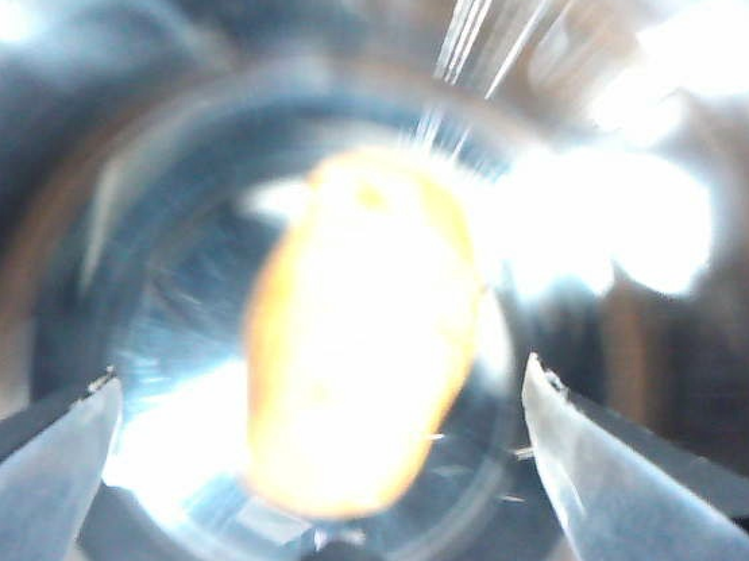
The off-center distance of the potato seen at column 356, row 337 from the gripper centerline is 0.5 cm to the right.
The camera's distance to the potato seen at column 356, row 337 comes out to 13.6 cm.
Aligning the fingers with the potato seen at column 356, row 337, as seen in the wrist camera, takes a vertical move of 0.8 cm up.
